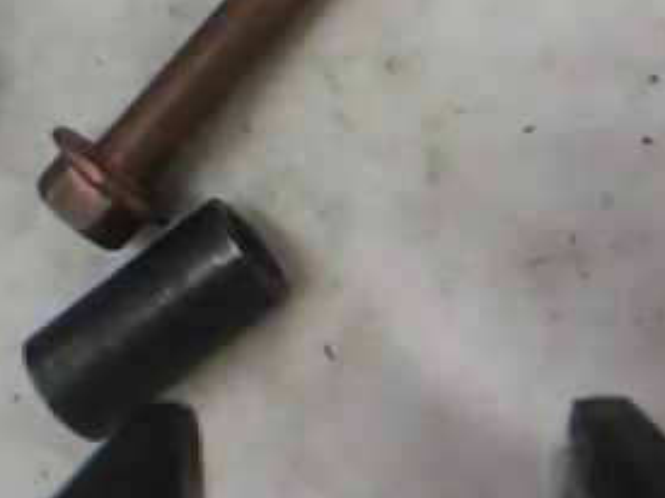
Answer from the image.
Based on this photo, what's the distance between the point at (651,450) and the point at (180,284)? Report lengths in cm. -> around 7.8 centimetres
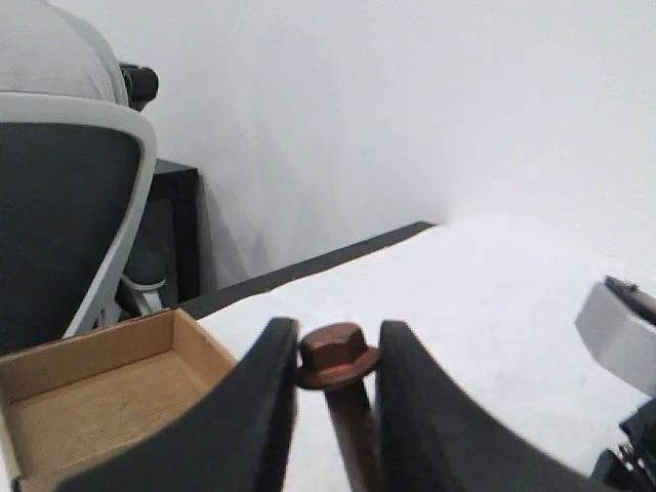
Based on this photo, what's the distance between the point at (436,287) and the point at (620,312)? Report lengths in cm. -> around 41.5 centimetres
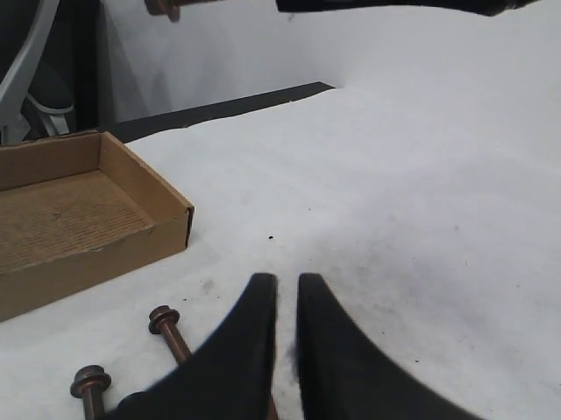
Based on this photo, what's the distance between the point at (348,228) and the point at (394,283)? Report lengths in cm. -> around 7.7 centimetres
